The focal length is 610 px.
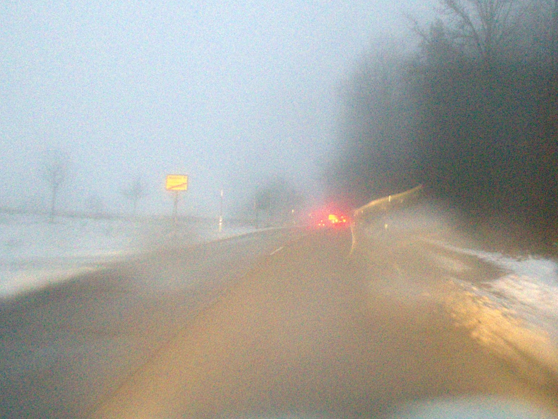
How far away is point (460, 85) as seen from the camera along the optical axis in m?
30.2

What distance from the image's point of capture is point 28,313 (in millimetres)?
8576

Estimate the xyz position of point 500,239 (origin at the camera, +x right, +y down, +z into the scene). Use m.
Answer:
(8.25, 1.08, 22.37)

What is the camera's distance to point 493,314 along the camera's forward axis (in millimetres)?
7456

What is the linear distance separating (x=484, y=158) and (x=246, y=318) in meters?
24.3

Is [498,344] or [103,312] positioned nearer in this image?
[498,344]

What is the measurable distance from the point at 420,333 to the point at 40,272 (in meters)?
8.24

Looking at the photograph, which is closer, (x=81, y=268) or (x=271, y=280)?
(x=271, y=280)

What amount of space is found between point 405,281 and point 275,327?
519cm

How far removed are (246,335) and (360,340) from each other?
1331 millimetres

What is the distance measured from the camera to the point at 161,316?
27.6ft

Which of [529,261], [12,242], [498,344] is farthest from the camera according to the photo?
[12,242]

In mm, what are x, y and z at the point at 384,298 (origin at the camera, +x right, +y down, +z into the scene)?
(1717, 1368, 9827)

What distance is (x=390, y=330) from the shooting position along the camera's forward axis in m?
7.37

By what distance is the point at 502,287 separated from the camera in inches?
429

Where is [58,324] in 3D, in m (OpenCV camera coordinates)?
(-2.78, 1.39, 7.93)

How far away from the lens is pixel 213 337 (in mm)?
7039

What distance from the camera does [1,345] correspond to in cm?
672

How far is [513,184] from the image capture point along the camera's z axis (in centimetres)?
1891

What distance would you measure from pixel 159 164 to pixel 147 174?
68 centimetres

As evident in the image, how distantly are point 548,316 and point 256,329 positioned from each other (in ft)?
12.8

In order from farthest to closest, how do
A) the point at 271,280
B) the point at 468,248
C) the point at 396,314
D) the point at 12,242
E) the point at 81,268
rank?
the point at 468,248, the point at 12,242, the point at 81,268, the point at 271,280, the point at 396,314

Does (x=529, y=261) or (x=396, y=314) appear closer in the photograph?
(x=396, y=314)
